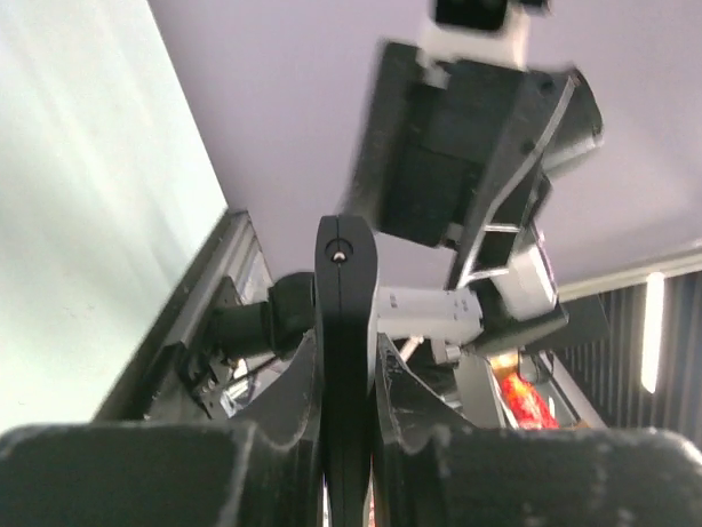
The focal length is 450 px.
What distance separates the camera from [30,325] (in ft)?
0.86

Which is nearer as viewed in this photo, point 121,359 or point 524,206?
point 524,206

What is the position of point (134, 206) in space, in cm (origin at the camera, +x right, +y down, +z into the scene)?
(-20.4, -5.4, 42.1)

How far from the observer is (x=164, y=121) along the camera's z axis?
0.53m

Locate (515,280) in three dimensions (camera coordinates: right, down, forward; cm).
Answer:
(17.9, 1.9, 48.3)

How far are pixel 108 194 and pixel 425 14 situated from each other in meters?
0.52

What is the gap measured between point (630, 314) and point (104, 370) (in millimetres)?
3384

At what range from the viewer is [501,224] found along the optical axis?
23.4 centimetres

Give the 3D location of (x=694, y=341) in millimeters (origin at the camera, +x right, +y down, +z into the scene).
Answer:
(2015, 456, 2559)

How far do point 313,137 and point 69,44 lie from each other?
0.40 meters

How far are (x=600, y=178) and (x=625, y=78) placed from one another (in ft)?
0.55

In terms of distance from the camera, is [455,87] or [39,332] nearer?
[455,87]

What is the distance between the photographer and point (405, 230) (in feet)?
0.84

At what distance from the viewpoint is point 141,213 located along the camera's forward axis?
431mm

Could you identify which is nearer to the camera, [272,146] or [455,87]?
[455,87]

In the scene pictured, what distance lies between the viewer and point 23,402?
245 mm

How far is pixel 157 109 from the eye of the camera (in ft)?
1.71

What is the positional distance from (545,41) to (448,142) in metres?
0.57

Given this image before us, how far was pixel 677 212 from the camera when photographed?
0.82m

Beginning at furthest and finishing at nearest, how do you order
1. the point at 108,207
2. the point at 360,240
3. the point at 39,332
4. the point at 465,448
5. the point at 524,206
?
the point at 108,207
the point at 39,332
the point at 524,206
the point at 360,240
the point at 465,448

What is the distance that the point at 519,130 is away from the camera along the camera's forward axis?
21.1 centimetres

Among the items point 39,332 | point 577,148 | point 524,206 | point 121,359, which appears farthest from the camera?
point 121,359

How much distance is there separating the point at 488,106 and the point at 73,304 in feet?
0.97
